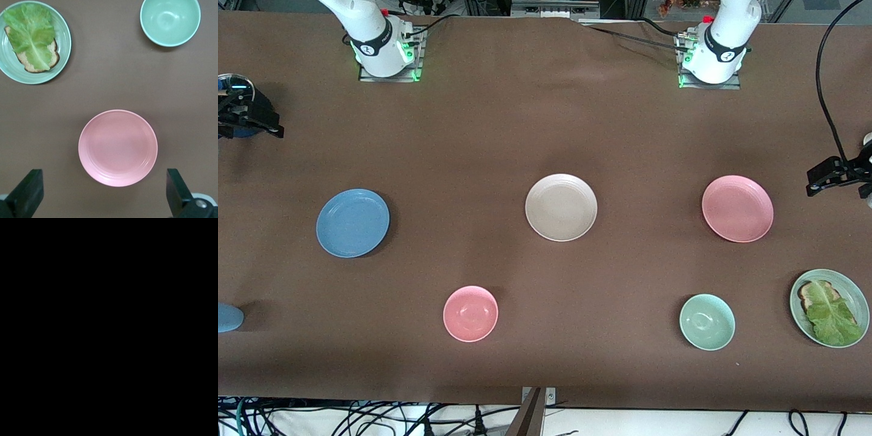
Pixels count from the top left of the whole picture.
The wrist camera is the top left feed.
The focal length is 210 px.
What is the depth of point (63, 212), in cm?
56.7
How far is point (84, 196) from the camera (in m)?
0.562
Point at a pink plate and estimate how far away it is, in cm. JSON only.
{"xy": [118, 147], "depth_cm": 54.8}
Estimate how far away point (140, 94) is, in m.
0.537
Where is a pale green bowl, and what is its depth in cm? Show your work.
Position in the image: (170, 15)
Opposite edges: (139, 15), (201, 15)
Apparent span = 201 - 139 = 62 px
Real span ~ 13.6 cm
Distance = focal length * real span / apparent span = 210 * 13.6 / 62 = 46.1 cm
